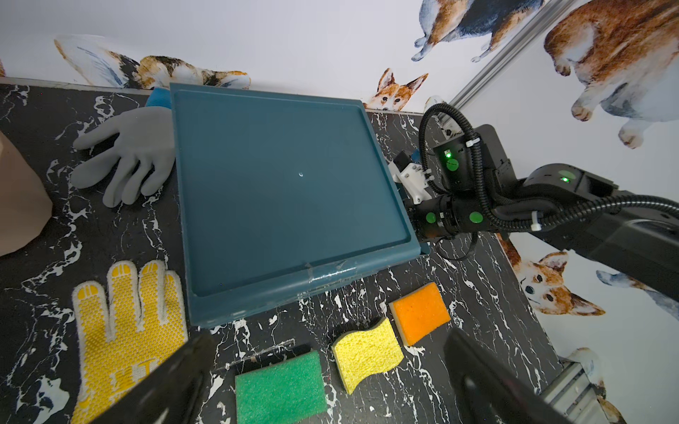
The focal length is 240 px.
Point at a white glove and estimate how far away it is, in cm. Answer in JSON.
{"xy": [145, 142], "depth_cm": 37.0}
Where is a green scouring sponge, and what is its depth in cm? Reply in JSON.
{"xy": [279, 392], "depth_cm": 31.3}
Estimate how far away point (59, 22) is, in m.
0.345
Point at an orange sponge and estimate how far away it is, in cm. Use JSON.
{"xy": [421, 312], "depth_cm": 44.0}
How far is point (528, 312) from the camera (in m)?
0.580
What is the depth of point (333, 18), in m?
0.451
